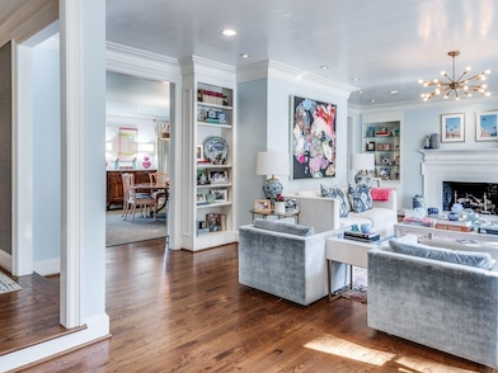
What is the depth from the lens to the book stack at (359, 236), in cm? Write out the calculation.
Edges: (343, 236), (380, 238)
Physical size across the line of sight ≈ 33.1 cm
Size in pixels = sqrt((380 - 343)^2 + (238 - 236)^2) = 37 px
Focal length ≈ 380 px
Distance from the camera = focal length * physical size / size in pixels = 380 * 33.1 / 37 = 339.9 cm
